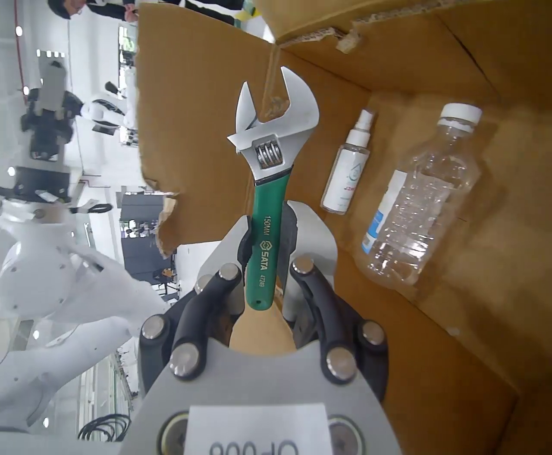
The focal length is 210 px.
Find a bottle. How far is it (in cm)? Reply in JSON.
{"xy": [420, 203], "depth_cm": 18.4}
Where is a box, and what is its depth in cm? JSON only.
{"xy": [453, 335], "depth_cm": 19.7}
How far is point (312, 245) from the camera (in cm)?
9.4
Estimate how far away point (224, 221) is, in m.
0.262
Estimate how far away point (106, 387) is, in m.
4.053
